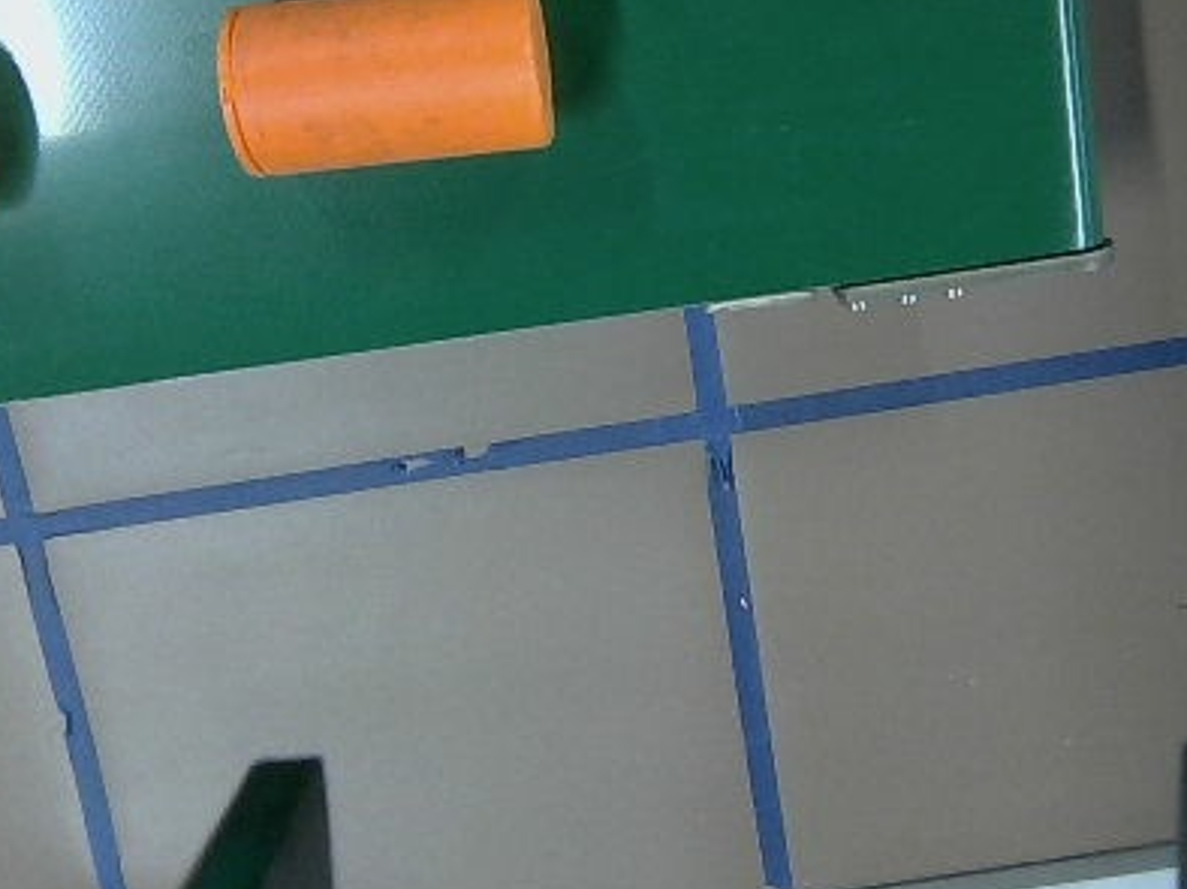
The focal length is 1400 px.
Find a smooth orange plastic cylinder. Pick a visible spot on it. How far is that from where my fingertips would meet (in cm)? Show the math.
Where the fingertips would meet: pixel (744, 782), depth ≈ 16.0 cm
Smooth orange plastic cylinder: pixel (417, 73), depth ≈ 35.7 cm
Forward = object depth − fingertip depth = 35.7 − 16.0 = 19.7 cm
Right of the fingertips ≈ -6.9 cm
Down from the fingertips ≈ -11.0 cm
Straight-line distance = √(forward² + right² + down²) = √(19.7² + (-6.9)² + (-11.0)²) = 23.6 cm
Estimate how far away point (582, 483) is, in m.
0.49
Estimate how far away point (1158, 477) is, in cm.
49.0
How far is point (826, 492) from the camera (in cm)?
49.0
